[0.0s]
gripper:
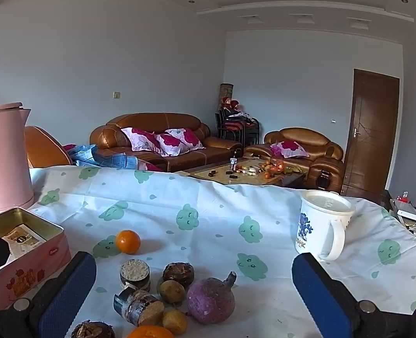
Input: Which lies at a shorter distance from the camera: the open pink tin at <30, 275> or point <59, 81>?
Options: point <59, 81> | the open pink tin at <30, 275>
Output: the open pink tin at <30, 275>
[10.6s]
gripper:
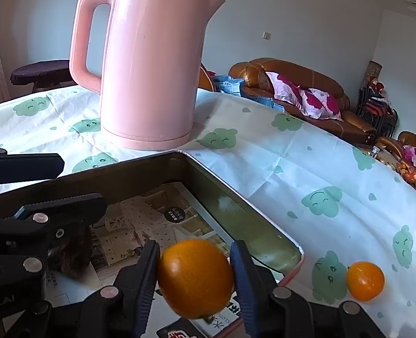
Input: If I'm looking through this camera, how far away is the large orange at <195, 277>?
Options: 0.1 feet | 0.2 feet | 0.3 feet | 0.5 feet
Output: 0.3 feet
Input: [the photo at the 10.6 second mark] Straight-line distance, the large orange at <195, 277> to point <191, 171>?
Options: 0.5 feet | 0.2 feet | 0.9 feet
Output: 0.5 feet
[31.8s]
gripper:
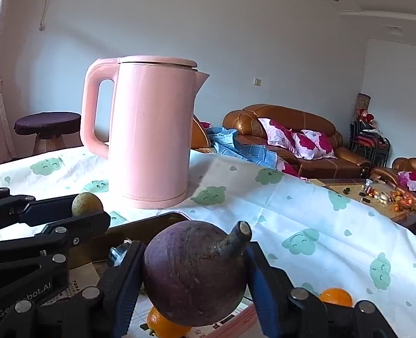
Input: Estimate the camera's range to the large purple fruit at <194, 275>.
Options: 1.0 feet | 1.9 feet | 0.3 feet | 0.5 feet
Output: 0.3 feet
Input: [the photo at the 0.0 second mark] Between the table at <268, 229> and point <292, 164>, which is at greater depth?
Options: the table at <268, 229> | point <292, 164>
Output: point <292, 164>
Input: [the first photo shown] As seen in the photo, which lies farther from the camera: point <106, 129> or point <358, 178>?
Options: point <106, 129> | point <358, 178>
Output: point <358, 178>
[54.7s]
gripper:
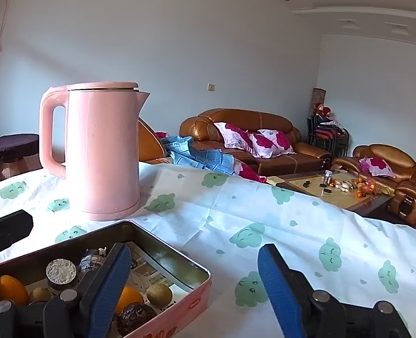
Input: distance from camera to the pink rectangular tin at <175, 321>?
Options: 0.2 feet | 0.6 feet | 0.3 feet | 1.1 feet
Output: 0.6 feet
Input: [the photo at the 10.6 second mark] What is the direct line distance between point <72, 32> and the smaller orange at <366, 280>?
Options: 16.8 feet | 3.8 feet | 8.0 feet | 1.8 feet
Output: 8.0 feet
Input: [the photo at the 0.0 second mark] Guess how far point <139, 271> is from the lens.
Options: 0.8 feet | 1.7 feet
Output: 0.8 feet
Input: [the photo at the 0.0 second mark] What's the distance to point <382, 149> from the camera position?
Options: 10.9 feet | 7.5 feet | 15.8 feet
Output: 10.9 feet
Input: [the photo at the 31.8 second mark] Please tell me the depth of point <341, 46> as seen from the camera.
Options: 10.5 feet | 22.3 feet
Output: 10.5 feet
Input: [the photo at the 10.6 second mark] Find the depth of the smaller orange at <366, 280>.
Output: 0.5 feet
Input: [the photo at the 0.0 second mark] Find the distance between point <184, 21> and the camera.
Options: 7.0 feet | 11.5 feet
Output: 11.5 feet
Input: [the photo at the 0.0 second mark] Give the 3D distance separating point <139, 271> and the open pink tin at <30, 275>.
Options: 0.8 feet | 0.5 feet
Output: 0.5 feet
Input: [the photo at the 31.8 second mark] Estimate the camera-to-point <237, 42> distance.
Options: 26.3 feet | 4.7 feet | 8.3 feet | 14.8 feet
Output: 8.3 feet
